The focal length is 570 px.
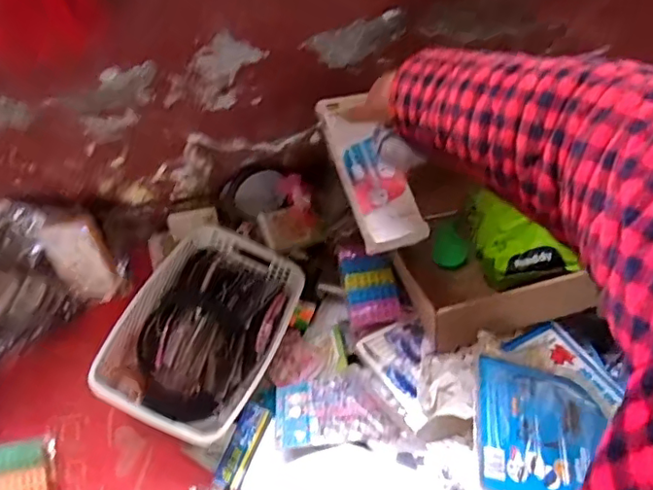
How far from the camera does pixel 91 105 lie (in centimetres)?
81.9

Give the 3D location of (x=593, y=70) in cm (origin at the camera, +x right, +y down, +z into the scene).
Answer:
(17.1, -11.2, 36.2)

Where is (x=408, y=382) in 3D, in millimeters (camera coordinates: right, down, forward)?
(105, 176, 723)

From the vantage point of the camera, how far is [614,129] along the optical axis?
0.299 metres

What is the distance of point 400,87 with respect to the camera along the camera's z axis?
527 millimetres

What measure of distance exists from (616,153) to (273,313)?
643 mm

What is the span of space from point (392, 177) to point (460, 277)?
20.8 centimetres

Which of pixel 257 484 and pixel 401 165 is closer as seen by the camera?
pixel 401 165

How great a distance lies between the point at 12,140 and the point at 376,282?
1.921 ft

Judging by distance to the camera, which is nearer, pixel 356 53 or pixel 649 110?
pixel 649 110

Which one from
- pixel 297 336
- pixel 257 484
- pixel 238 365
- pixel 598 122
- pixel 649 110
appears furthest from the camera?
pixel 297 336

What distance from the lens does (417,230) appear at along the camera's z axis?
27.82 inches

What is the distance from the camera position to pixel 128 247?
3.175 ft

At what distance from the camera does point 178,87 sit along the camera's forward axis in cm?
80.9

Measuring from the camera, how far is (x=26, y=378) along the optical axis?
0.874 m

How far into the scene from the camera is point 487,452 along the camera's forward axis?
1.900ft

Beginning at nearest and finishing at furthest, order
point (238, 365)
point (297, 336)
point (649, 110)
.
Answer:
point (649, 110) < point (238, 365) < point (297, 336)

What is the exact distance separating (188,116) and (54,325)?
15.83 inches

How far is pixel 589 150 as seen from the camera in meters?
0.310

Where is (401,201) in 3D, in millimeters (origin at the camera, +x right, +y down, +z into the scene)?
(95, -55, 717)

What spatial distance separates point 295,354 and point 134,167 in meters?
0.407

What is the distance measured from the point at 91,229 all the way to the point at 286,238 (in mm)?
312

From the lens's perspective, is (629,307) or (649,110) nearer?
(629,307)
